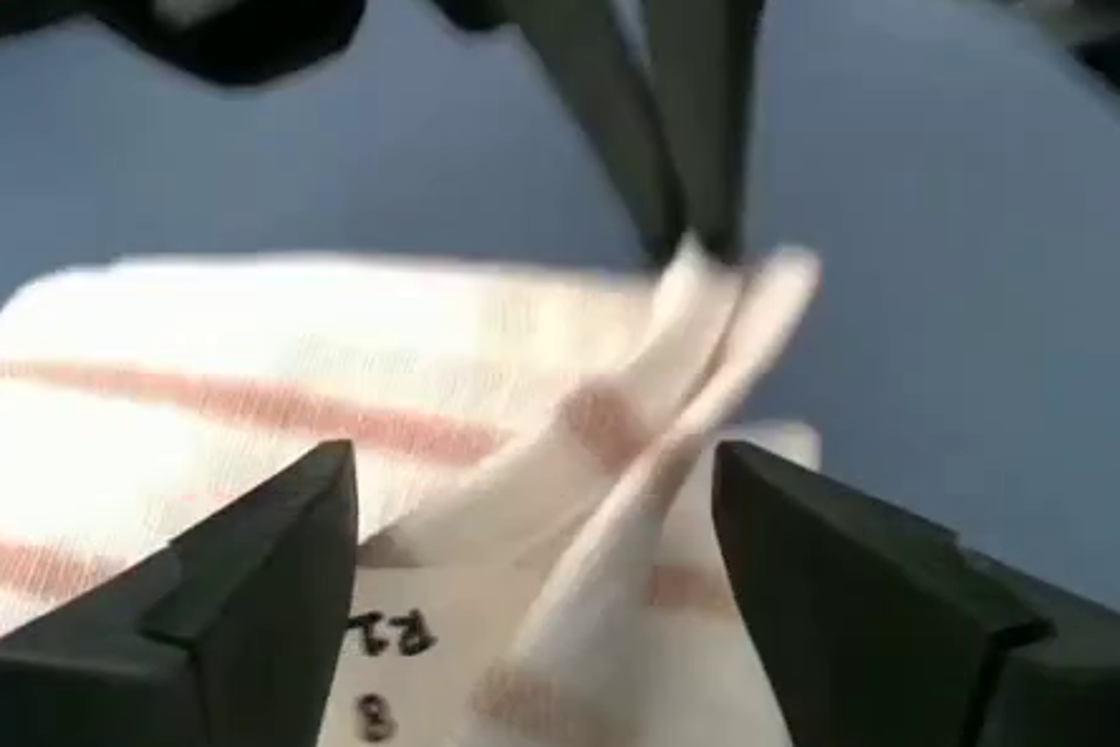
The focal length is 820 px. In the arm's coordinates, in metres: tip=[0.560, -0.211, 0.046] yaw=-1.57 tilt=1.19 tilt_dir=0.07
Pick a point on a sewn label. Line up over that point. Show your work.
Sewn label: pixel (435, 619)
Where the gripper would land: (556, 585)
Offset right in the image ≈ -0.020 m
Offset up in the image ≈ -0.002 m
Image right, in the arm's axes = (cos(yaw), sin(yaw)) = (cos(-1.57), sin(-1.57)) = (0.001, -1.000)
Image up, in the arm's axes = (-sin(yaw), cos(yaw)) = (1.000, 0.001)
Move = offset right * image right + offset up * image up = -0.020 * (0.001, -1.000) + (-0.002) * (1.000, 0.001) = (-0.002, 0.020) m
Goal = tip + move = (0.560, -0.211) + (-0.002, 0.020) = (0.558, -0.191) m
Distance to move = sqrt((-0.002)^2 + 0.020^2) = 0.02010 m
Lined up already (within 0.02 m)? 0.02010 >= 0.02, so no
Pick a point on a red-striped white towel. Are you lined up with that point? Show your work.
Red-striped white towel: pixel (528, 389)
Where the gripper would land: (556, 585)
Offset right in the image ≈ -0.002 m
Offset up in the image ≈ 0.041 m
Image right, in the arm's axes = (cos(yaw), sin(yaw)) = (cos(-1.57), sin(-1.57)) = (0.001, -1.000)
Image up, in the arm's axes = (-sin(yaw), cos(yaw)) = (1.000, 0.001)
Move = offset right * image right + offset up * image up = -0.002 * (0.001, -1.000) + 0.041 * (1.000, 0.001) = (0.041, 0.002) m
Goal = tip + move = (0.560, -0.211) + (0.041, 0.002) = (0.601, -0.209) m
Distance to move = sqrt(0.041^2 + 0.002^2) = 0.041 m
Lined up (within 0.02 m)? 0.041 >= 0.02, so no
